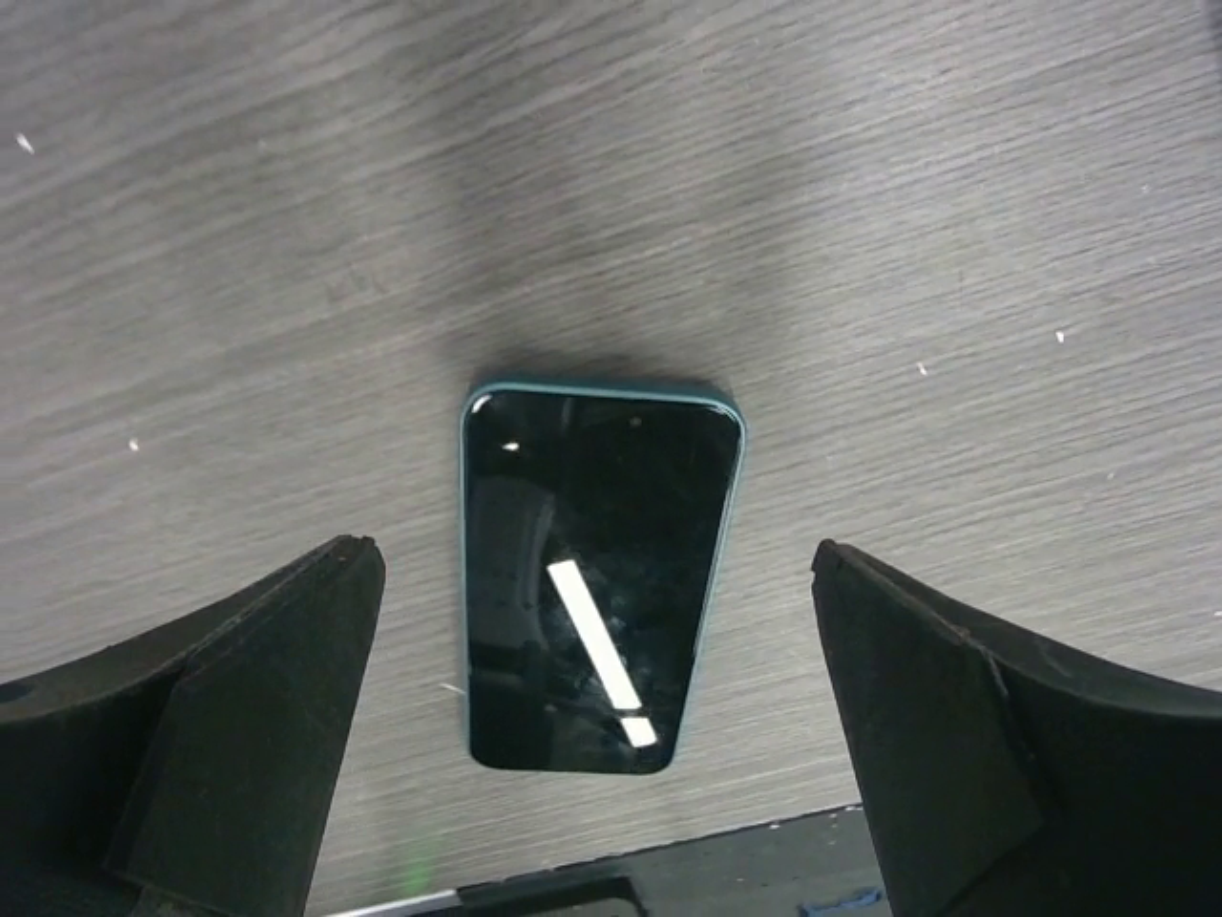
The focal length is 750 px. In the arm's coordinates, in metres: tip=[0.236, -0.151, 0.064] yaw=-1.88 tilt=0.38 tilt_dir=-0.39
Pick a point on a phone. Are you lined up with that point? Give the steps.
Phone: pixel (600, 574)
Spot straight below the gripper: (591, 453)
Offset right in the picture ≈ 0.002 m
Offset up in the picture ≈ -0.039 m
Picture right, in the arm's axes = (cos(yaw), sin(yaw)) = (cos(-1.88), sin(-1.88)) = (-0.304, -0.953)
Picture up, in the arm's axes = (-sin(yaw), cos(yaw)) = (0.953, -0.304)
Move = offset right · picture right + offset up · picture up = 0.002 · (-0.304, -0.953) + (-0.039) · (0.953, -0.304) = (-0.038, 0.010) m
New position = tip + move = (0.236, -0.151) + (-0.038, 0.010) = (0.198, -0.141) m
Distance to move = √((-0.038)² + 0.010²) = 0.039 m
Lined up (within 0.02 m)? 0.039 ≥ 0.02, so no
